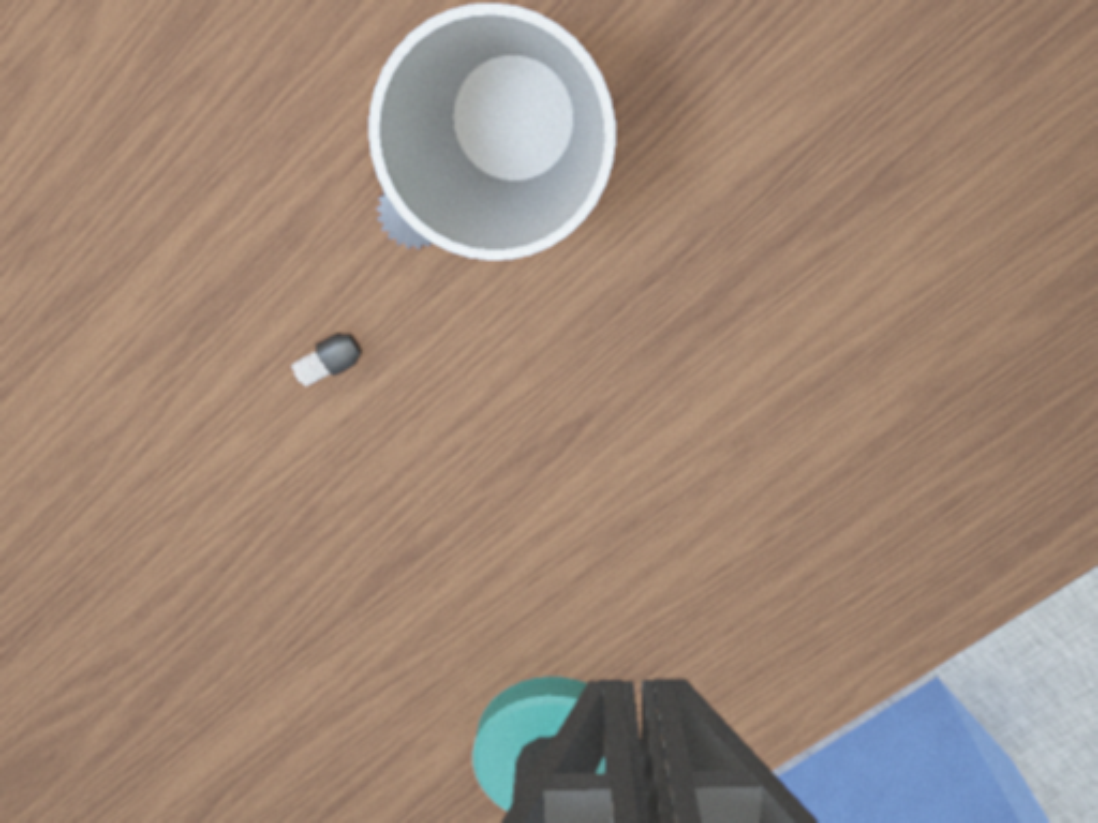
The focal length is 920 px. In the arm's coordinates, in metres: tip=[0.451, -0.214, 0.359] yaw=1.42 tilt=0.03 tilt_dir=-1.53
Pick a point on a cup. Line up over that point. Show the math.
Cup: at (492, 131)
Going straight down, the gripper lands at: (598, 213)
Offset right in the picture: about -0.046 m
Offset up in the picture: about 0.037 m
Picture right, in the arm's axes = (cos(yaw), sin(yaw)) = (cos(1.42), sin(1.42)) = (0.150, 0.989)
Picture up, in the arm's axes = (-sin(yaw), cos(yaw)) = (-0.989, 0.150)
Move = offset right * picture right + offset up * picture up = -0.046 * (0.150, 0.989) + 0.037 * (-0.989, 0.150) = (-0.043, -0.040) m
New position = tip + move = (0.451, -0.214) + (-0.043, -0.040) = (0.408, -0.254) m
Distance to move = sqrt((-0.043)^2 + (-0.040)^2) = 0.059 m
Lined up already (within 0.02 m)? 0.059 >= 0.02, so no
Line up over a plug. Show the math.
Plug: at (329, 358)
Going straight down, the gripper lands at: (598, 213)
Offset right in the picture: about -0.129 m
Offset up in the picture: about -0.063 m
Picture right, in the arm's axes = (cos(yaw), sin(yaw)) = (cos(1.42), sin(1.42)) = (0.150, 0.989)
Picture up, in the arm's axes = (-sin(yaw), cos(yaw)) = (-0.989, 0.150)
Move = offset right * picture right + offset up * picture up = -0.129 * (0.150, 0.989) + (-0.063) * (-0.989, 0.150) = (0.043, -0.137) m
New position = tip + move = (0.451, -0.214) + (0.043, -0.137) = (0.494, -0.351) m
Distance to move = sqrt(0.043^2 + (-0.137)^2) = 0.144 m
Lined up already (within 0.02 m)? 0.144 >= 0.02, so no
